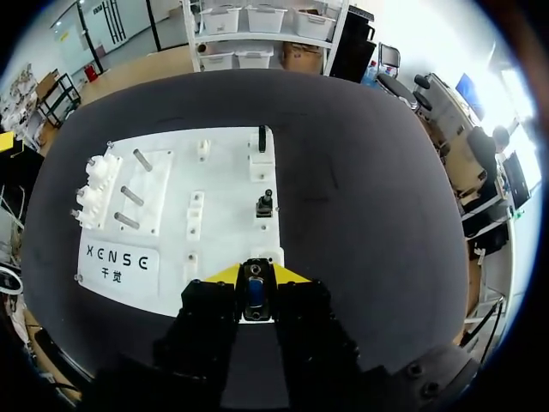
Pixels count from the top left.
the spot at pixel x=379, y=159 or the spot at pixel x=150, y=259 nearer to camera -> spot at pixel x=150, y=259
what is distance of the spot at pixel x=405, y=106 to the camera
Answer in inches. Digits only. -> 14.4
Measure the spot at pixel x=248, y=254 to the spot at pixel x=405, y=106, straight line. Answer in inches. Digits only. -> 23.1
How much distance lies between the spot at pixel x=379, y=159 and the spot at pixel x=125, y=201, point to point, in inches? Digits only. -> 15.6
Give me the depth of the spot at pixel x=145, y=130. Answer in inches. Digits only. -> 10.0
